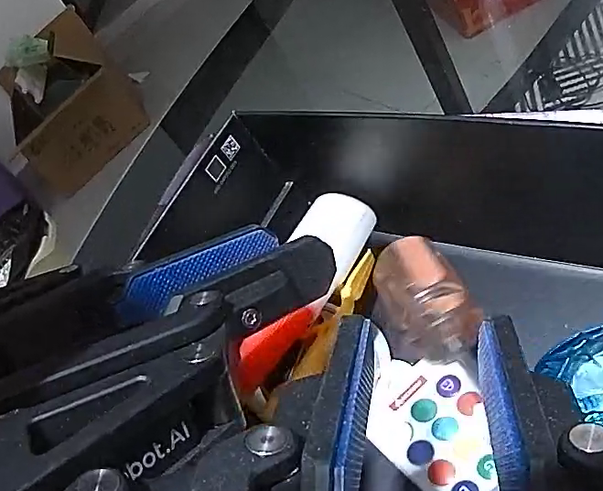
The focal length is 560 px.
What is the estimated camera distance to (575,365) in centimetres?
14.5

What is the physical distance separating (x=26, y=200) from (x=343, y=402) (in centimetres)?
87.9

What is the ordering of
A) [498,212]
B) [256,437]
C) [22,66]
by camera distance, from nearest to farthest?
[256,437]
[498,212]
[22,66]

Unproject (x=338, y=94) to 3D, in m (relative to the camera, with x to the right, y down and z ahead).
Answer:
(0.021, -0.092, 0.338)

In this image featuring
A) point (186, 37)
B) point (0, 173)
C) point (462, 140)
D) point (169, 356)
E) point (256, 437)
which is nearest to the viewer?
point (256, 437)

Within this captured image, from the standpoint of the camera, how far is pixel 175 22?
1910 millimetres

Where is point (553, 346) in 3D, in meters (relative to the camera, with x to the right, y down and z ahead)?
(0.080, 0.034, 0.168)

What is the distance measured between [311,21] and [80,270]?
0.317 m

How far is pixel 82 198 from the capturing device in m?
1.415

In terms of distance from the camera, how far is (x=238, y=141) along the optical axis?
21.6 centimetres

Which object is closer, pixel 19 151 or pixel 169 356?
pixel 169 356

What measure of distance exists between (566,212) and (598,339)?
0.040 m

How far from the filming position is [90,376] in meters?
0.106

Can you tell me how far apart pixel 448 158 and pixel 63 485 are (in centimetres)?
13.8

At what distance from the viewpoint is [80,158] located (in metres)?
1.409

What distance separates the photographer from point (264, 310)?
0.463 feet

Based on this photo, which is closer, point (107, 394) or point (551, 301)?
point (107, 394)

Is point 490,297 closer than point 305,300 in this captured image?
No

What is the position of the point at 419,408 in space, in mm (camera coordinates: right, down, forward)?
(36, 52, 172)

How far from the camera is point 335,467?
0.262 ft

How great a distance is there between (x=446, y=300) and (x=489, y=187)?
38mm

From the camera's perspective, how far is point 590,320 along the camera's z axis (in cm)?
16.5

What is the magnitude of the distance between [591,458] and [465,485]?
93 millimetres
